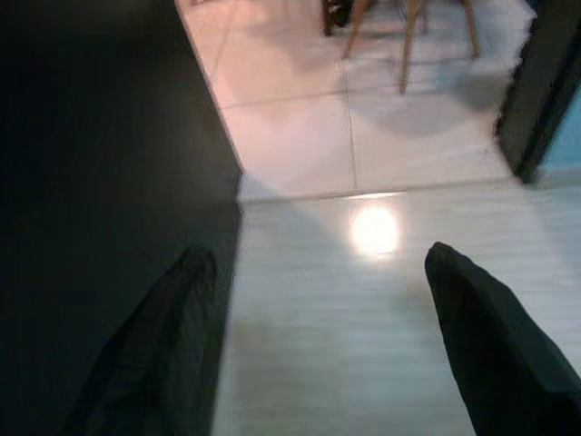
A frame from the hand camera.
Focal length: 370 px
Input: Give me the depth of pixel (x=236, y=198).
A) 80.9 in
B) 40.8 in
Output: B
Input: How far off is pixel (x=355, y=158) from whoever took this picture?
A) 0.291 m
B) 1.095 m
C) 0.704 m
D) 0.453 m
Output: B
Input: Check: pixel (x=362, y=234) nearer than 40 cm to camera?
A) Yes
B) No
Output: B
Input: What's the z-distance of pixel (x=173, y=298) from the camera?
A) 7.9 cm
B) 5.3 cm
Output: A
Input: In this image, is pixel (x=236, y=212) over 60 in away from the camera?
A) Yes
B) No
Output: B
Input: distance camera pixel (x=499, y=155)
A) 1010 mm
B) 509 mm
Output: A
